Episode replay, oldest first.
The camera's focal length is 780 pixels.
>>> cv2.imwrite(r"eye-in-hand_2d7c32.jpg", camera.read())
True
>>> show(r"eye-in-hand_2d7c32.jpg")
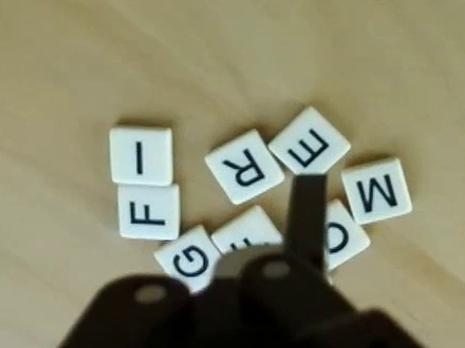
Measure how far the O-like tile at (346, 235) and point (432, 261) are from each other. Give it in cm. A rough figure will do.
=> 3 centimetres
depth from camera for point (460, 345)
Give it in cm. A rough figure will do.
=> 26 centimetres
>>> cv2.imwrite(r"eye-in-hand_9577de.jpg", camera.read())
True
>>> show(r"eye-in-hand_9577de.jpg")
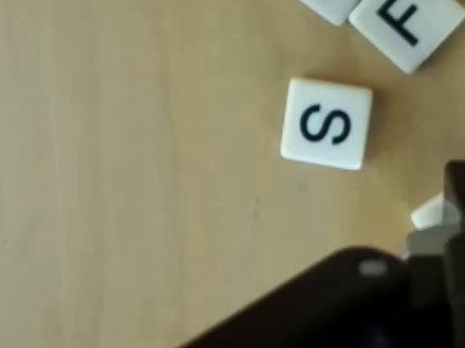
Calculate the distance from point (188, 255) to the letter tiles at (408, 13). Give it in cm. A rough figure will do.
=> 8 centimetres
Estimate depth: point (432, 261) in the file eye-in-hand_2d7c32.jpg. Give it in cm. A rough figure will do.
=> 25 centimetres
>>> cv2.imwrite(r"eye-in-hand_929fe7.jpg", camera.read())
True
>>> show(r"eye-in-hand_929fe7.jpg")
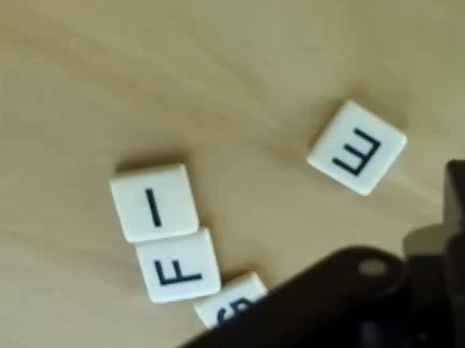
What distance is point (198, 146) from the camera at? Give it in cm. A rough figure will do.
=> 20 centimetres
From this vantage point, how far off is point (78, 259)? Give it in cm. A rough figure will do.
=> 21 centimetres
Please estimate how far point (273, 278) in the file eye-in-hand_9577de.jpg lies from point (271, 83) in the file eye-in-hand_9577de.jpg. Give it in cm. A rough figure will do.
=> 5 centimetres
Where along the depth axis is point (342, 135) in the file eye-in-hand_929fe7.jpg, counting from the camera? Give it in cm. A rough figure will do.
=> 19 centimetres
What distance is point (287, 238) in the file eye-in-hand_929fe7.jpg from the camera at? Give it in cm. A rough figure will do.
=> 21 centimetres
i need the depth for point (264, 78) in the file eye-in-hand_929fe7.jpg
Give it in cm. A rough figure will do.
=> 19 centimetres
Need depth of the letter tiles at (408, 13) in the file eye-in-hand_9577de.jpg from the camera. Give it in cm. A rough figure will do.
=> 16 centimetres
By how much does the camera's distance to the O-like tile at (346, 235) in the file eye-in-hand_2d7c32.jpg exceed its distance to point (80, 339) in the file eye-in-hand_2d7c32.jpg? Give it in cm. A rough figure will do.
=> 14 centimetres
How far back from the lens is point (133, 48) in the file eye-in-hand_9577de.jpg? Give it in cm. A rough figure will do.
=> 18 centimetres
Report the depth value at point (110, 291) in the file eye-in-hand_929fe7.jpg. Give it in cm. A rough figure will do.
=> 22 centimetres
